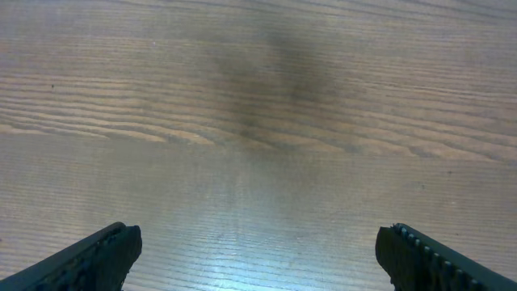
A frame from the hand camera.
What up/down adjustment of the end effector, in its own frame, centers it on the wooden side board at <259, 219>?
141mm down.

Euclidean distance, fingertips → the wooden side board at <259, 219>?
219mm.

